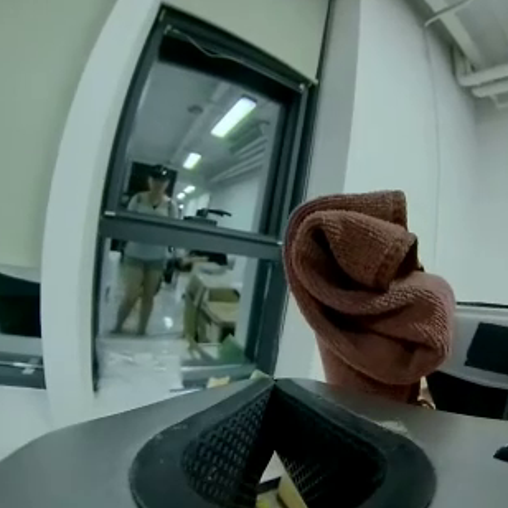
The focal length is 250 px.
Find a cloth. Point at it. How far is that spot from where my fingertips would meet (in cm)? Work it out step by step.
Where the fingertips would meet: pixel (284, 373), depth: about 11.0 cm
Cloth: pixel (378, 315), depth: about 8.0 cm
Forward = object depth - fingertip depth = 8.0 - 11.0 = -3.0 cm
Right of the fingertips: about 3.0 cm
Down from the fingertips: about -3.4 cm
Total distance = sqrt(forward^2 + right^2 + down^2) = sqrt((-3.0)^2 + 3.0^2 + (-3.4)^2) = 5.4 cm
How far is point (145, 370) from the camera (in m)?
0.888
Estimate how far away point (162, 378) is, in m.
0.901
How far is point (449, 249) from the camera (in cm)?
136.6
